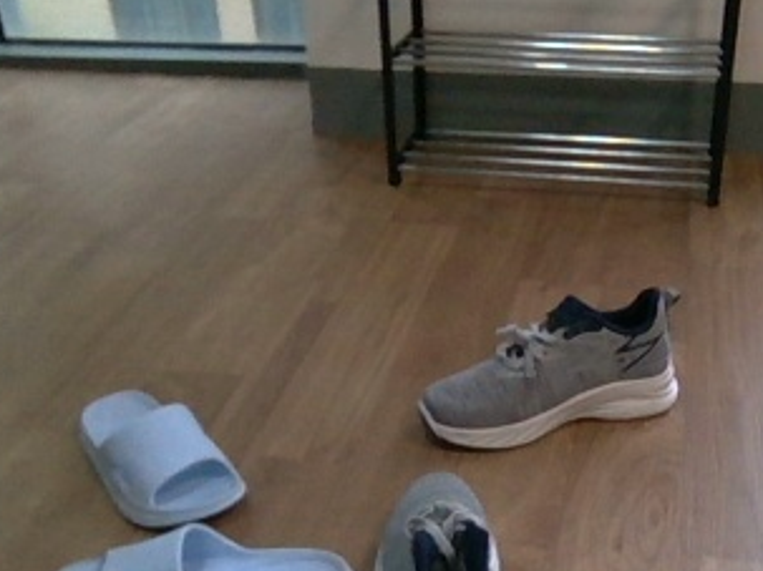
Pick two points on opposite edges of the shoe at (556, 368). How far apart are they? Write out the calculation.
Physical size: about 24.8 cm
Edge pixels: (420, 399), (668, 343)
Apparent size = sqrt((668 - 420)^2 + (399 - 343)^2) = 254 px
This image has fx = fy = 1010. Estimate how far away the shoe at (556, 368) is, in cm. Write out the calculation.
Distance from the camera = focal length * physical size / apparent size = 1010 * 24.8 / 254 = 98.6 cm
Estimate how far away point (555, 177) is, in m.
1.623
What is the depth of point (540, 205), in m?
1.532
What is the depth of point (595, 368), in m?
0.978
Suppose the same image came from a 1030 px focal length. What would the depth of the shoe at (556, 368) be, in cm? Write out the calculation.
Distance from the camera = focal length * physical size / apparent size = 1030 * 24.8 / 254 = 100.6 cm
